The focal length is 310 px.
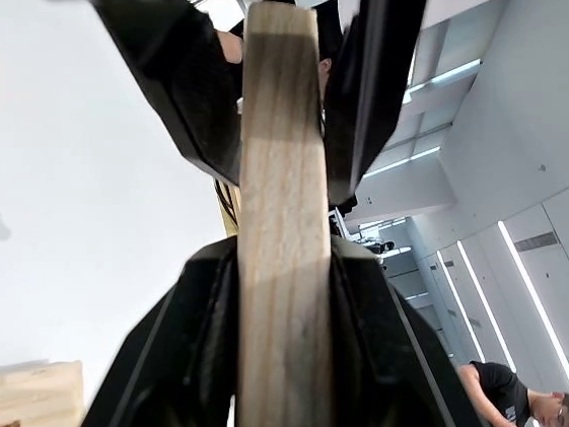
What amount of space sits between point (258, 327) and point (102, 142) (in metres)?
0.285

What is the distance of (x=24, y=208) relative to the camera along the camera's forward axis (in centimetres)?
19.1

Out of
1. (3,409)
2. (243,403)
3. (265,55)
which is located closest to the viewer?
(243,403)

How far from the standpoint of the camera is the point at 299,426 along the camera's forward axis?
0.061m

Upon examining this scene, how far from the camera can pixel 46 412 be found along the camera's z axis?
135 millimetres

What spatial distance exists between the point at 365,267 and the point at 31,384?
16.1cm

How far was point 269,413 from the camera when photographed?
61 mm

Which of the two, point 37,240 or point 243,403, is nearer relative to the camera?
point 243,403

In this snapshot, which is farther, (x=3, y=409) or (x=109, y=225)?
(x=109, y=225)

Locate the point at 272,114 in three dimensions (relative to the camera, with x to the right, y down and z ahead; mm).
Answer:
(-3, -28, 86)

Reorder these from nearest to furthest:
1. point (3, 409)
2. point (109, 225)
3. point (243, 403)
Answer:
point (243, 403), point (3, 409), point (109, 225)

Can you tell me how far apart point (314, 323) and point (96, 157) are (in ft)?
0.898

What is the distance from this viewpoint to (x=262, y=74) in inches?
3.54

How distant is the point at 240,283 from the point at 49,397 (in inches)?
5.48

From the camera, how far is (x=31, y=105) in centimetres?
22.6

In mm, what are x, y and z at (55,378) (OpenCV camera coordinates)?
(-111, 80, 145)

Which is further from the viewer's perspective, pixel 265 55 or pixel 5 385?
pixel 5 385

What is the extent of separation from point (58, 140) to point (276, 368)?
260 millimetres

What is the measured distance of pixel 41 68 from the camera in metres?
0.247

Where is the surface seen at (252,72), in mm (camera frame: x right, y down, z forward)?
(-9, -40, 90)

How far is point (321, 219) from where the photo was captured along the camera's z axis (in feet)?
0.252

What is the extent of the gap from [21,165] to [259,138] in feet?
0.666

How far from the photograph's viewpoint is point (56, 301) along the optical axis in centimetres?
18.7
